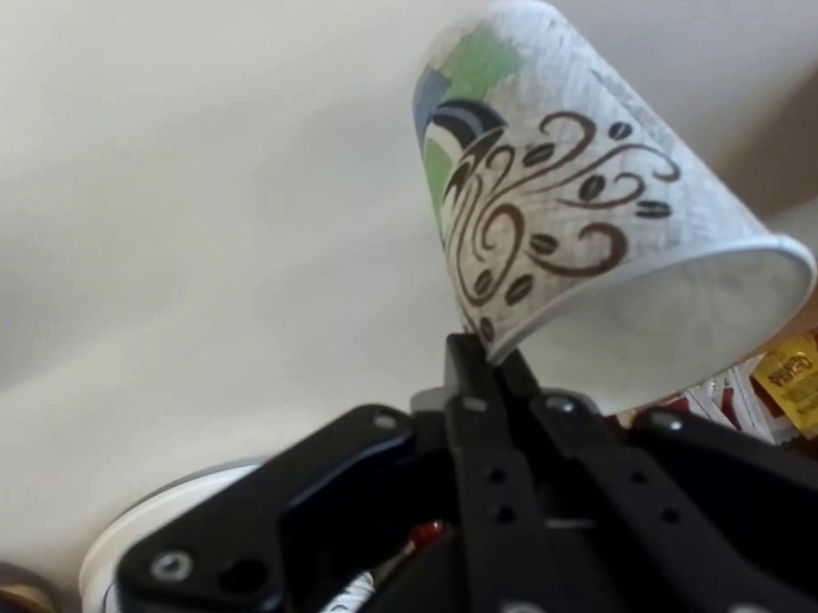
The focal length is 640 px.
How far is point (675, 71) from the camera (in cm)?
30.2
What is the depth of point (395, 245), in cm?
32.7
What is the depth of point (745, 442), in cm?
11.2
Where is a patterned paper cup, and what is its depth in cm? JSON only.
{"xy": [639, 231], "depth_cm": 12.7}
